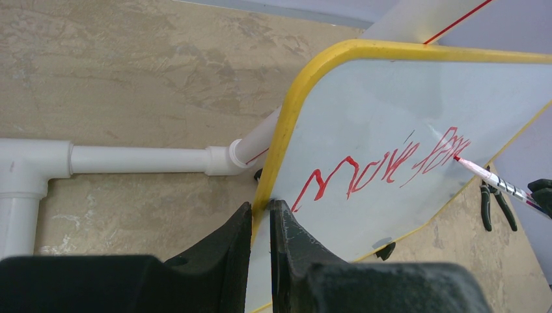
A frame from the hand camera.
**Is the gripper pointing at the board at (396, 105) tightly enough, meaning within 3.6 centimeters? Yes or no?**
No.

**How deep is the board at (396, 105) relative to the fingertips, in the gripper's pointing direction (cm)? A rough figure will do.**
4

